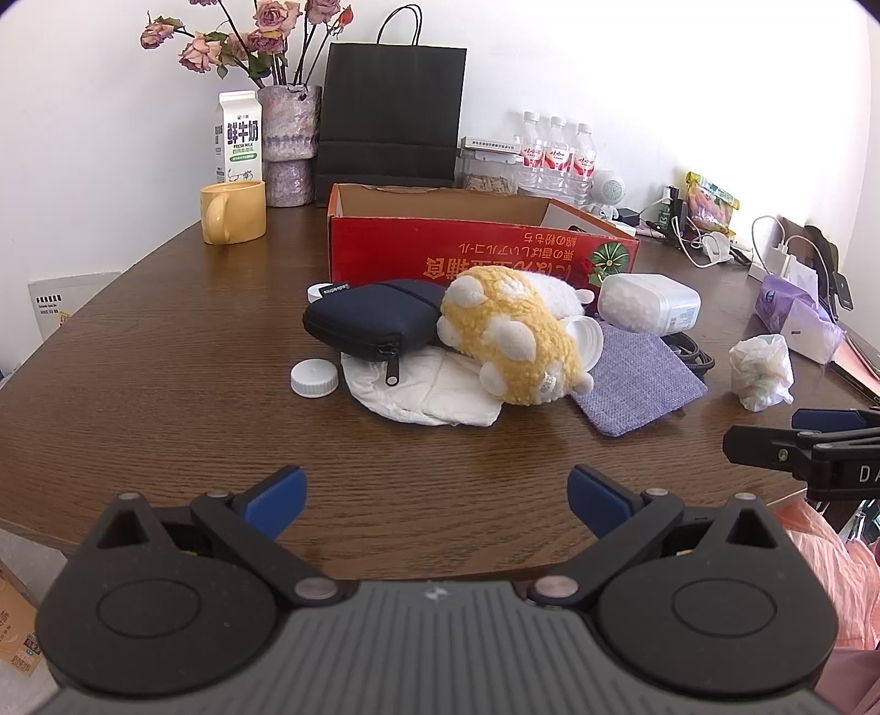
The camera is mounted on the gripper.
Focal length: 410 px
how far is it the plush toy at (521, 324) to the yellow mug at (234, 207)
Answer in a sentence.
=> The plush toy at (521, 324) and the yellow mug at (234, 207) sit about 17.2 inches from each other.
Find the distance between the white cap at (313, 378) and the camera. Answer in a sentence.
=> From the lens, the white cap at (313, 378) is about 9.3 inches away.
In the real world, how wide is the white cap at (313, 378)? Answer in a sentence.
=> The width across the white cap at (313, 378) works out to 1.2 inches.
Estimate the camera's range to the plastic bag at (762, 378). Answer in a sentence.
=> The distance between the lens and the plastic bag at (762, 378) is 9.8 inches.
